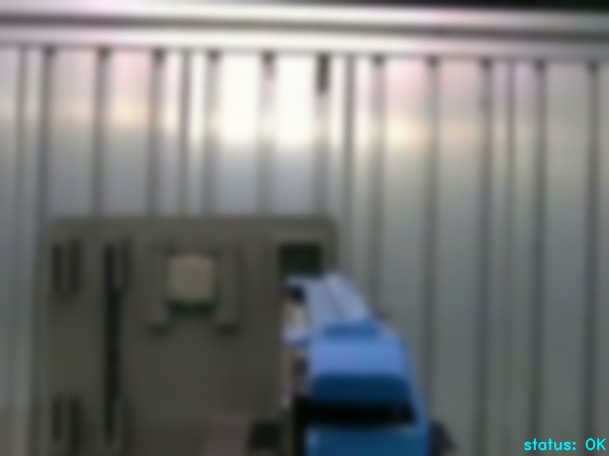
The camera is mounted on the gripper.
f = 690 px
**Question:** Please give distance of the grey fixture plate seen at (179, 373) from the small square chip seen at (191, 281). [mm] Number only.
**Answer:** 68

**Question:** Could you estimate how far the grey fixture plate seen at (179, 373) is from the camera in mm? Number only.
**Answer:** 492

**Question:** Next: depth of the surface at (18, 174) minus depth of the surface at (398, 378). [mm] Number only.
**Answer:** 376

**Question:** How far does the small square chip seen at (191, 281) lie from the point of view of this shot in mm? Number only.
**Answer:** 479

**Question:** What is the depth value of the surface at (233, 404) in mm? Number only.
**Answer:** 493

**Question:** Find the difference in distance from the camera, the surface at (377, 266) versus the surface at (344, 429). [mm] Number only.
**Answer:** 386

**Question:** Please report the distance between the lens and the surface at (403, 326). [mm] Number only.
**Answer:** 505

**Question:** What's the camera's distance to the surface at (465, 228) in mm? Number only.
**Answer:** 506

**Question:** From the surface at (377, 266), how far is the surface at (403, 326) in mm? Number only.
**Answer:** 48

